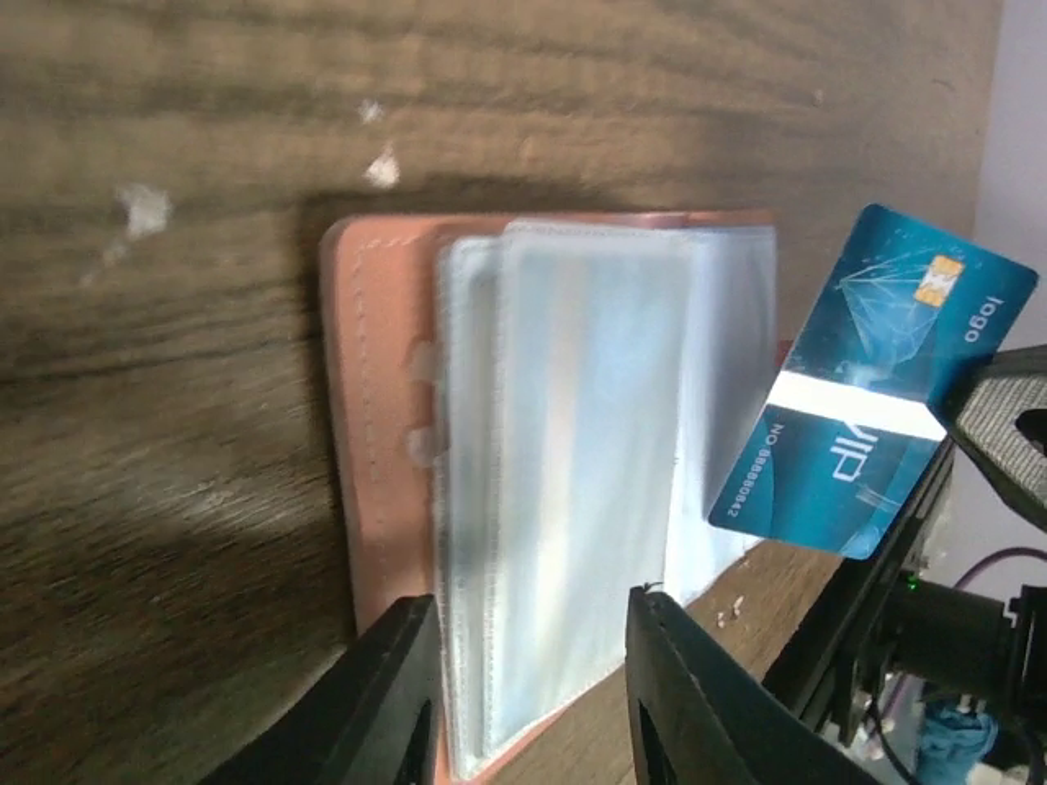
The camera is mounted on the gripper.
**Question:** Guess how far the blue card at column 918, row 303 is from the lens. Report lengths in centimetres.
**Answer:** 14.9 cm.

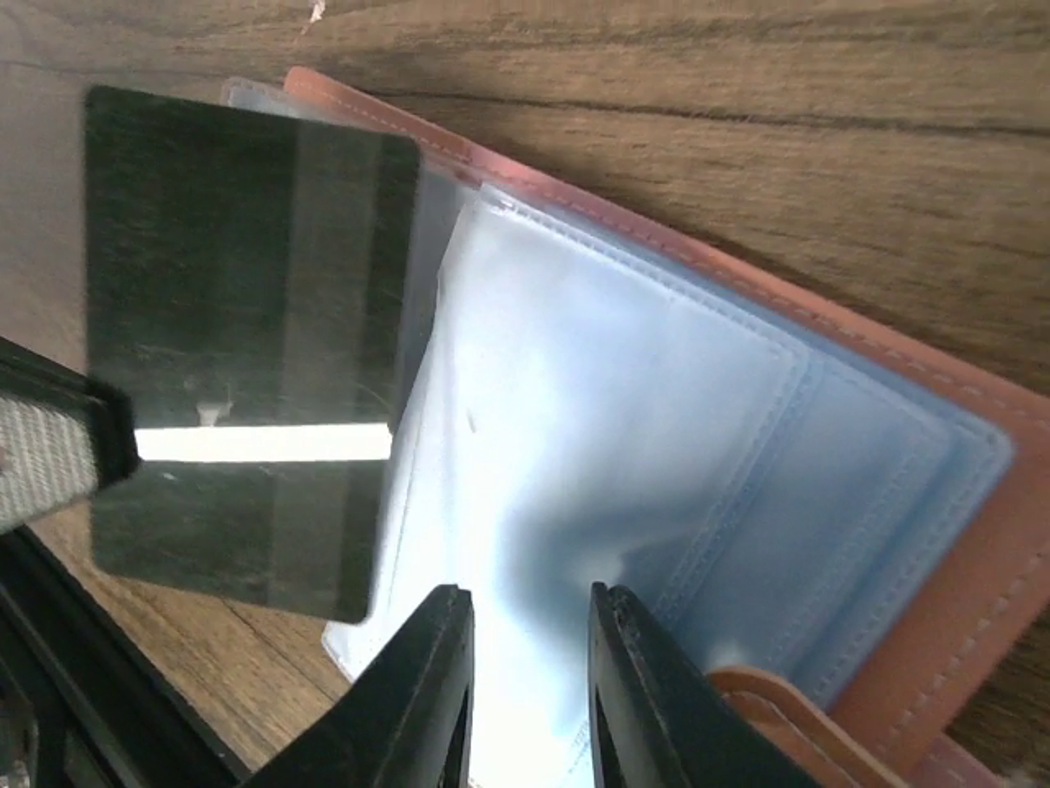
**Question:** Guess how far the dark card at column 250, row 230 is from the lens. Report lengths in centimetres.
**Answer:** 9.7 cm.

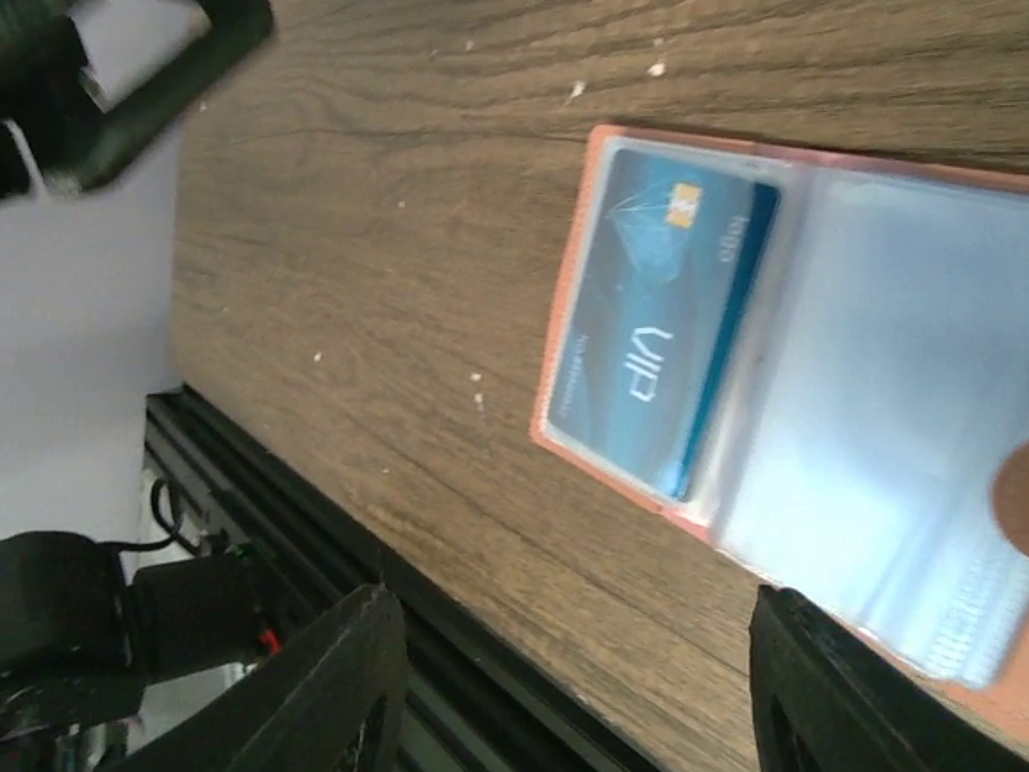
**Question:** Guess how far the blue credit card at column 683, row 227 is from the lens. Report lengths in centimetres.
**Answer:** 18.3 cm.

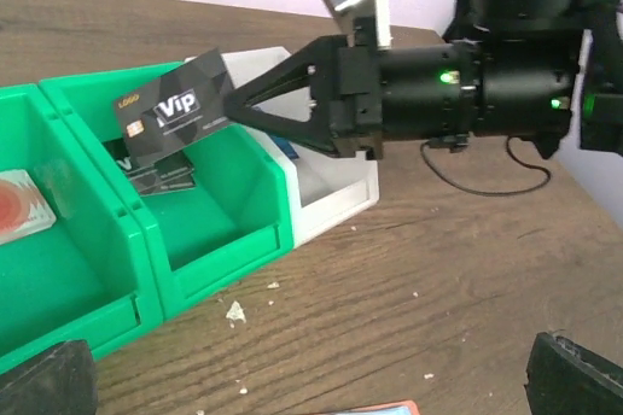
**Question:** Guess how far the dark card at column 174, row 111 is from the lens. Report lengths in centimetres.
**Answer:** 31.5 cm.

